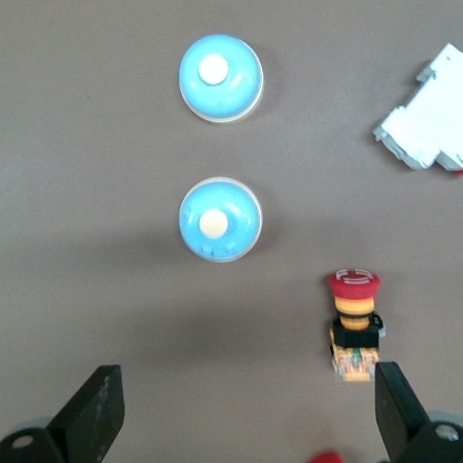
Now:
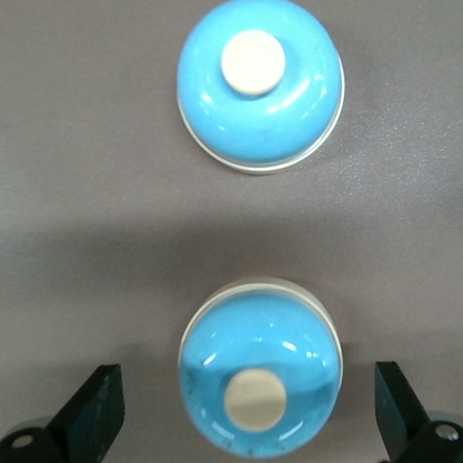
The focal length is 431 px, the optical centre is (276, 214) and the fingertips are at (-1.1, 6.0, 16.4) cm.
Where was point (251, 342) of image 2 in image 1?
[213, 201]
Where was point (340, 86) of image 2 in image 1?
[259, 77]
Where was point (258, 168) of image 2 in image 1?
[218, 120]
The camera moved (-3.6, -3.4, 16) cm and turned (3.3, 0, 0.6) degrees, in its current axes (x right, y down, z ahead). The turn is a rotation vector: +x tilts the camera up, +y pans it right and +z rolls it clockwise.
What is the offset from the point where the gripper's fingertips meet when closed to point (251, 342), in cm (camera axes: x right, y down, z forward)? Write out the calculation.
Same point in image 1: (213, 201)
Lens distortion: small
Without the rotation = (213, 201) rotated by (-3.3, 0, -0.6) degrees = (213, 226)
Shift in y = 226 - 342 = -116 px
Pixels from centre = 226 - 214 = 12 px
Depth = (focal length * move down - pixels from centre * move ahead) / shift = (431 * (-3.4) - 12 * 16) / (-116) = (-1465.4 - 192) / (-116) = -1657.4 / (-116) = 14.3 cm
Right of the camera = (x - centre x) * depth / focal length = (251 - 276) * 14.3 / 431 = -0.8 cm
Down from the camera = (y - centre y) * depth / focal length = (342 - 214) * 14.3 / 431 = 4.2 cm
Offset = (right, down, depth) - fingertips = (-0.8, 4.2, 14.3) - (-1.1, 6.0, 16.4) = (0.3, -1.8, -2.1) cm
Would closing now pinch that exact spot? no
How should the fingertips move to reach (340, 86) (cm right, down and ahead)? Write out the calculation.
Same point in image 1: (259, 77)
Lens distortion: small
Without the rotation = (259, 77) rotated by (-3.3, 0, -0.6) degrees = (258, 104)
Shift in x = 258 - 340 = -82 px
Pixels from centre = 258 - 276 = -18 px
Depth = (focal length * move right - pixels from centre * move ahead) / shift = (431 * (-3.6) - (-18) * 16) / (-82) = (-1551.6 - (-288)) / (-82) = -1263.6 / (-82) = 15.4 cm
Right of the camera = (x - centre x) * depth / focal length = (340 - 276) * 15.4 / 431 = 2.3 cm
Down from the camera = (y - centre y) * depth / focal length = (86 - 214) * 15.4 / 431 = -4.6 cm
Offset = (right, down, depth) - fingertips = (2.3, -4.6, 15.4) - (-1.1, 6.0, 16.4) = (3.4, -10.6, -1.0) cm
Would closing now pinch that exact spot? no
